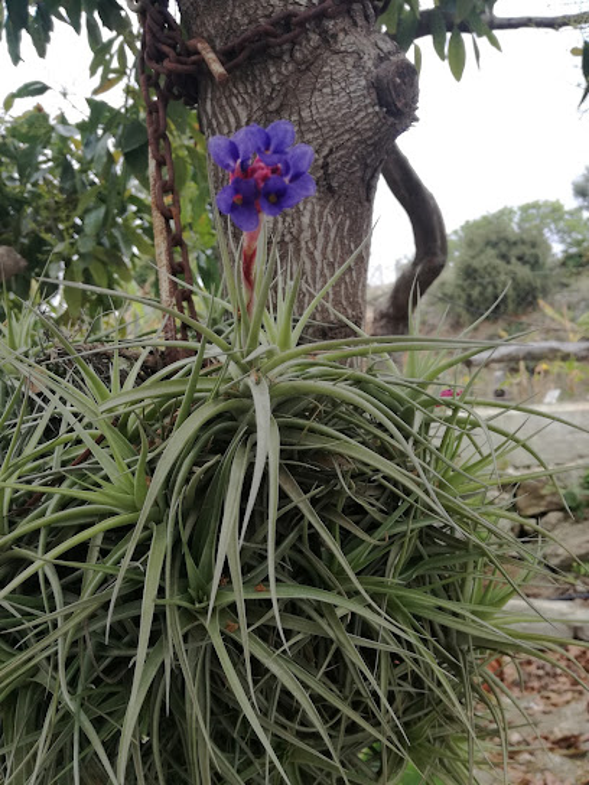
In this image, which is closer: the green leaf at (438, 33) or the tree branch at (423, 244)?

green leaf

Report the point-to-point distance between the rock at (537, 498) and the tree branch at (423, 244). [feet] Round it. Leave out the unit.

7

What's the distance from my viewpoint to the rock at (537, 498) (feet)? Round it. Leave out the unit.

13

